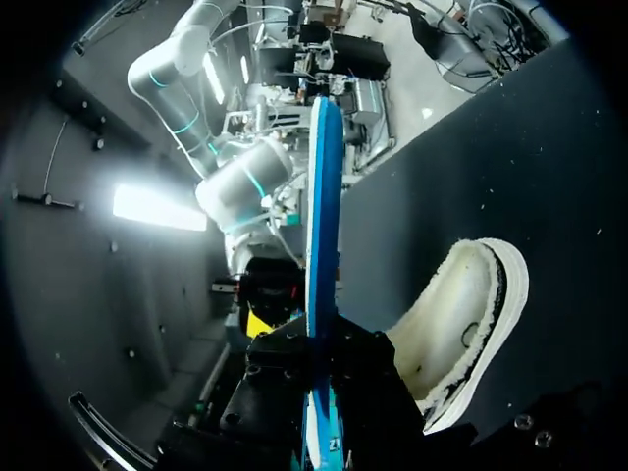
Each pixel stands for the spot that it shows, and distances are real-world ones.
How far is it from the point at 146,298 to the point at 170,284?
0.70m

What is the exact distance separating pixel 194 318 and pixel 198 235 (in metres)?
1.82

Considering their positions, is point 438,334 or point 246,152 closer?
point 438,334

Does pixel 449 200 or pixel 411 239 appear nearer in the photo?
pixel 449 200

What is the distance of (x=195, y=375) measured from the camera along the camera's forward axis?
3014 mm

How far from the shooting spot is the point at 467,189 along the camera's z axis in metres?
0.16

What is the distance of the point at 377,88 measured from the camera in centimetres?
151.3

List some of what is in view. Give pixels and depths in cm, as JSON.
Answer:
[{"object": "insole", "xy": [322, 245], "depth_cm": 7.6}, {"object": "sneaker", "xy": [471, 324], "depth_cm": 11.0}]

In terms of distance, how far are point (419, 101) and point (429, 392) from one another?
1640 millimetres

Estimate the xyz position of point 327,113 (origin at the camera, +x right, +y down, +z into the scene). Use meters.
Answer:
(0.003, -0.048, 0.068)

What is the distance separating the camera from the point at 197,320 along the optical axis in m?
3.75

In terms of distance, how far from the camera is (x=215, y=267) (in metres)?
4.82

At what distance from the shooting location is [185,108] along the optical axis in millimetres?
365

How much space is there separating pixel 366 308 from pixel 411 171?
1.009ft

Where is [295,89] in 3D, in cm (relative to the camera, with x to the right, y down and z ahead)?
(-27.3, -173.9, 191.5)

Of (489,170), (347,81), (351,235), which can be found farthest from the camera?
(347,81)

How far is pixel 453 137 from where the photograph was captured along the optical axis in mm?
169

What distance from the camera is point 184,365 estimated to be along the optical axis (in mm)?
2900
